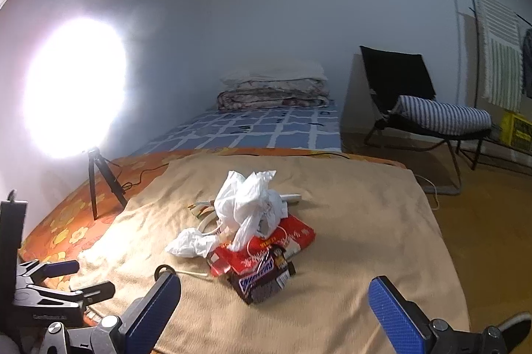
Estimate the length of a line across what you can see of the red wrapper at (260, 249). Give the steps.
Physical size ≈ 16.2 cm
Edges: (211, 271), (310, 227)
Apparent size = √((310 − 211)² + (271 − 227)²) = 108 px
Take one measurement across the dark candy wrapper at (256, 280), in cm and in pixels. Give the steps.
Physical size ≈ 7.3 cm
Edges: (237, 293), (286, 261)
Apparent size = √((286 − 237)² + (293 − 261)²) = 59 px
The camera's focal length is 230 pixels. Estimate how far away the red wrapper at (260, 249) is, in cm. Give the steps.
Distance from the camera = focal length × physical size / apparent size = 230 × 16.2 / 108 = 34.5 cm
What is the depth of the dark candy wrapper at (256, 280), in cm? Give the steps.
Distance from the camera = focal length × physical size / apparent size = 230 × 7.3 / 59 = 28.5 cm
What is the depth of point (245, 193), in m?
0.30
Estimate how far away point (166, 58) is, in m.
1.03
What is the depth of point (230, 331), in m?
0.23
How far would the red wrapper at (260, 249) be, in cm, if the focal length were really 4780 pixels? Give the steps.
Distance from the camera = focal length × physical size / apparent size = 4780 × 16.2 / 108 = 717.0 cm
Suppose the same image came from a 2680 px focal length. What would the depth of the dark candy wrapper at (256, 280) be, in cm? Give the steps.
Distance from the camera = focal length × physical size / apparent size = 2680 × 7.3 / 59 = 331.6 cm
